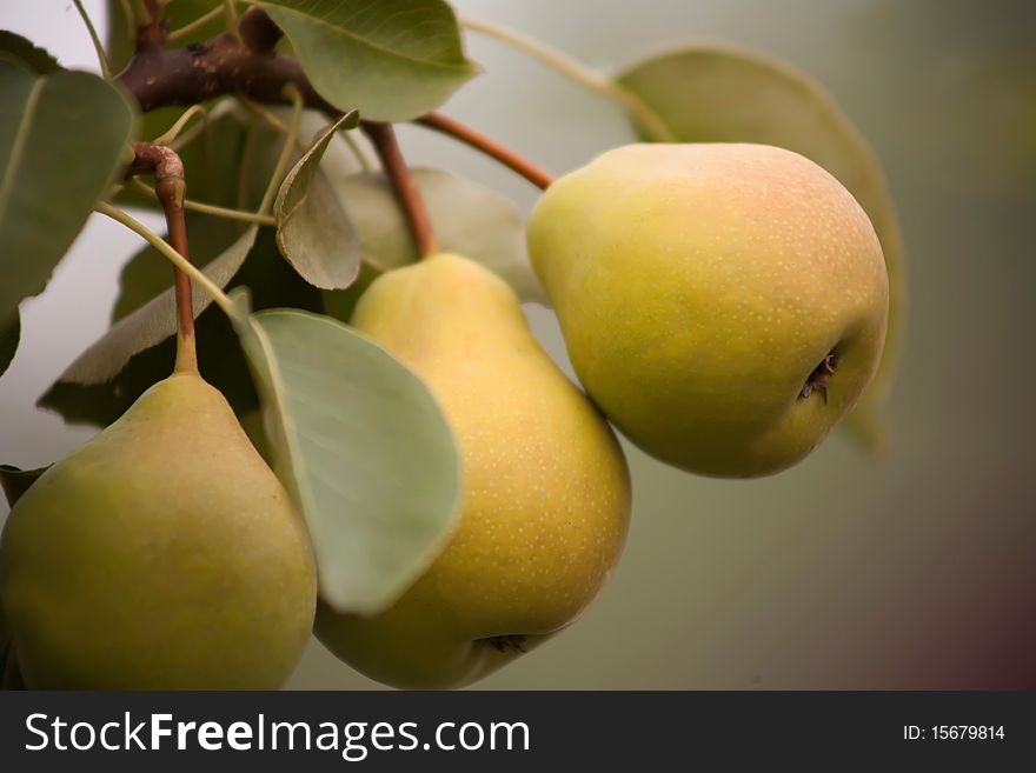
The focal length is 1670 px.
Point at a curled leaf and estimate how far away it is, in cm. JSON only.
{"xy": [354, 453], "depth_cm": 27.6}
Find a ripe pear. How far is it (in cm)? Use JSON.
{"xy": [506, 484], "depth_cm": 32.0}
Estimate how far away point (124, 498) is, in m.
0.28
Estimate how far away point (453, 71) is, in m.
0.35
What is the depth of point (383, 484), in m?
0.27
